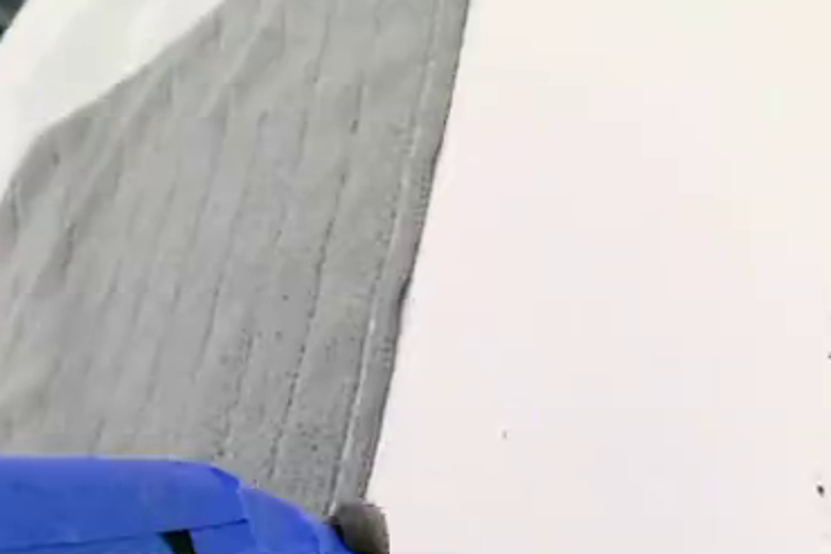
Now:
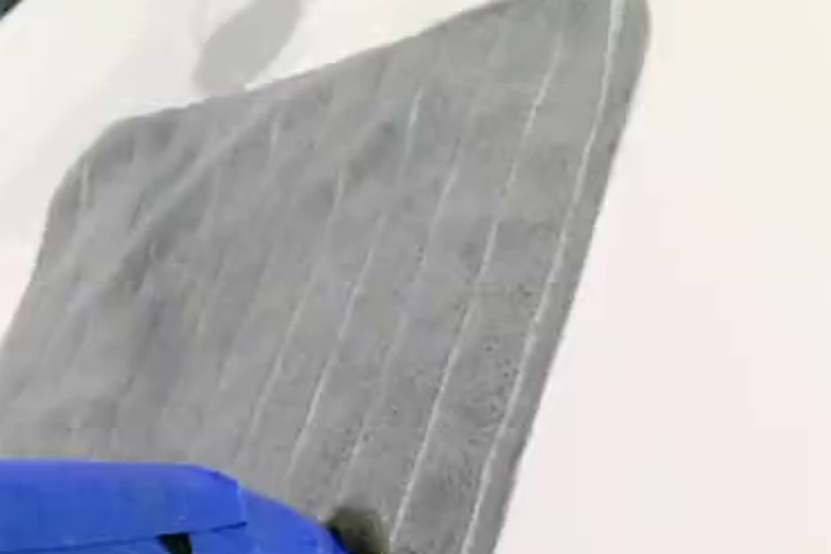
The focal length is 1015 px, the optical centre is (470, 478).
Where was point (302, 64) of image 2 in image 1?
[191, 20]
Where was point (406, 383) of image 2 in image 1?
[294, 265]
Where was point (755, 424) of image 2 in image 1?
[630, 170]
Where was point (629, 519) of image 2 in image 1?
[513, 316]
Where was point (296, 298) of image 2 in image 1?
[196, 226]
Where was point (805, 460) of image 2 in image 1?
[683, 186]
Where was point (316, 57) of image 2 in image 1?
[202, 8]
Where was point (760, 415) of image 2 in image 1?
[633, 160]
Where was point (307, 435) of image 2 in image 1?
[209, 350]
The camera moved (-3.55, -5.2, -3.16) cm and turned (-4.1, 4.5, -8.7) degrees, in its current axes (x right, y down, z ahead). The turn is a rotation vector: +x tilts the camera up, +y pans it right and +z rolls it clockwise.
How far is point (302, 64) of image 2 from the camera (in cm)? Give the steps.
Match in image 1: (191, 20)
Lens distortion: small
Without the rotation = (191, 20) rotated by (4.1, -4.5, 8.7) degrees = (175, -128)
Disparity in y = -128 − 64 = -192 px
Pixels from centre = -128 − 478 = -606 px
Depth = (focal length × move down − pixels from centre × move ahead) / disparity = (1015 × (-5.2) − (-606) × (-3.16)) / (-192) = (-5278 − 1914.96) / (-192) = -7192.96 / (-192) = 37.5 cm
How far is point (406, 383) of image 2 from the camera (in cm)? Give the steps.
Match in image 1: (294, 265)
Lens distortion: small
Without the rotation = (294, 265) rotated by (4.1, -4.5, 8.7) degrees = (248, 153)
Disparity in y = 153 − 383 = -230 px
Pixels from centre = 153 − 478 = -325 px
Depth = (focal length × move down − pixels from centre × move ahead) / disparity = (1015 × (-5.2) − (-325) × (-3.16)) / (-230) = (-5278 − 1027) / (-230) = -6305 / (-230) = 27.4 cm
